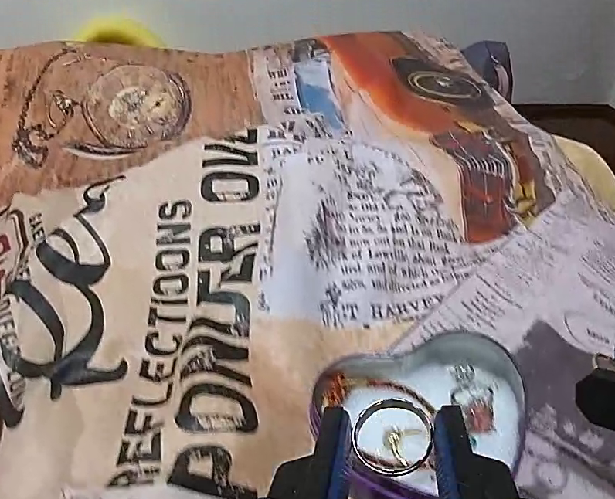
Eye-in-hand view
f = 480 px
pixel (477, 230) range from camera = 339 mm
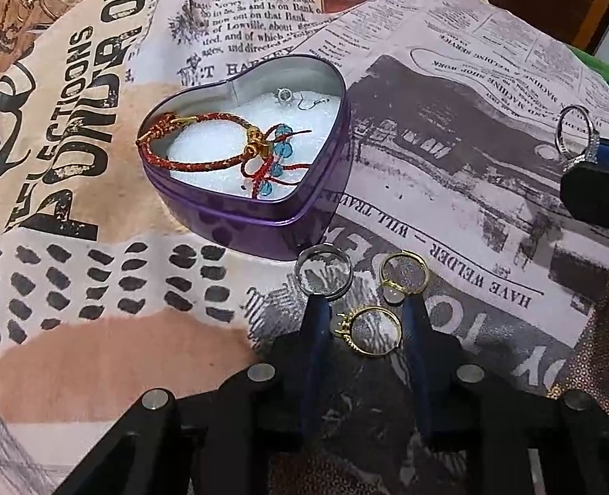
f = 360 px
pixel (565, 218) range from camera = 122 mm
